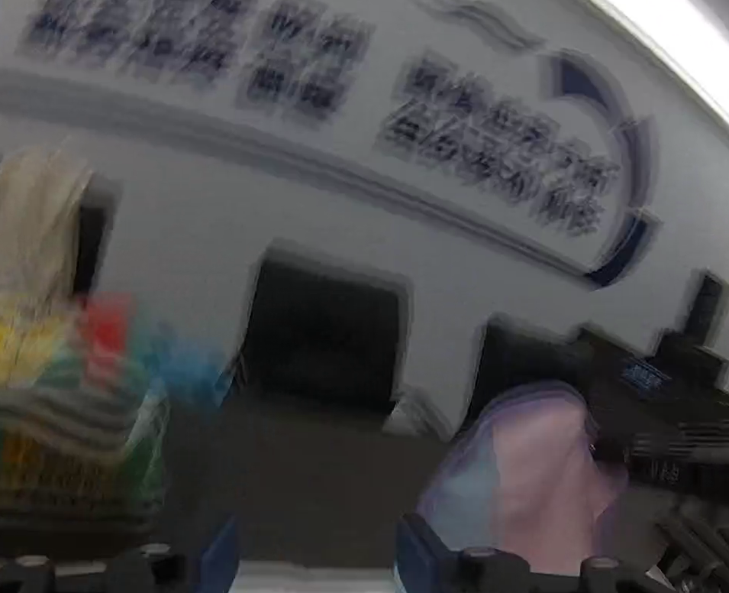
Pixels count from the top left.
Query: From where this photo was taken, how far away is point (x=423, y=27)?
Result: about 8.2 feet
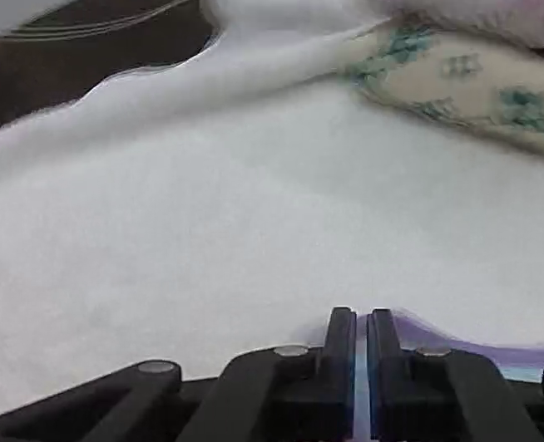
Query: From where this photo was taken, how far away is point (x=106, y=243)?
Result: about 1.0 feet
